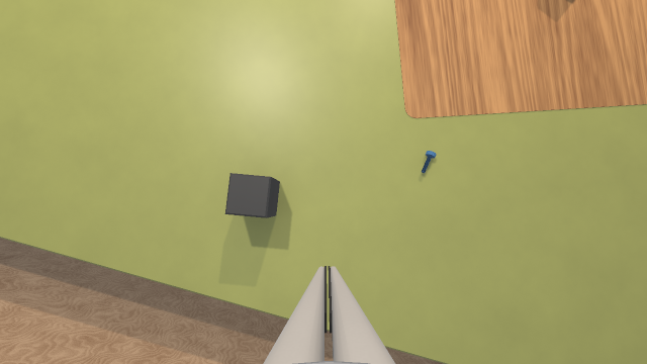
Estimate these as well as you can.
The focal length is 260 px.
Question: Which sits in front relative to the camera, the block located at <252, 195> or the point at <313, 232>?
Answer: The block located at <252, 195>

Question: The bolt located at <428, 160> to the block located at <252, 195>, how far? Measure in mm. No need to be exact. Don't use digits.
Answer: One hundred sixty-nine millimetres

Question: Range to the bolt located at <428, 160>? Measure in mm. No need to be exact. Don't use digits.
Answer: Two hundred fifty-five millimetres

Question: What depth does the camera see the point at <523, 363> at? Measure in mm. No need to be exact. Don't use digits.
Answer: Two hundred forty-five millimetres

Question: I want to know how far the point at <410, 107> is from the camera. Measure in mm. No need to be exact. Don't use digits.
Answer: Two hundred sixty-five millimetres

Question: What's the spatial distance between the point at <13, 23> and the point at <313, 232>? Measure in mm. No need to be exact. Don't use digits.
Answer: Three hundred seventy-eight millimetres

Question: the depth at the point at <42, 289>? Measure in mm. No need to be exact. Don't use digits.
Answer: Three hundred forty-five millimetres

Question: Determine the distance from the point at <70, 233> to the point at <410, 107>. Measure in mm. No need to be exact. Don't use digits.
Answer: Three hundred fifty-seven millimetres

